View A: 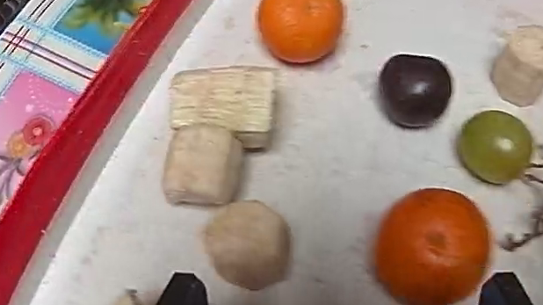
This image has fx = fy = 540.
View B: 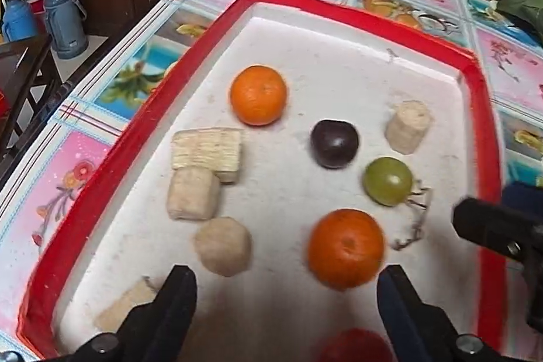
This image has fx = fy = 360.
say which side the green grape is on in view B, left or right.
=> right
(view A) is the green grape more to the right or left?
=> right
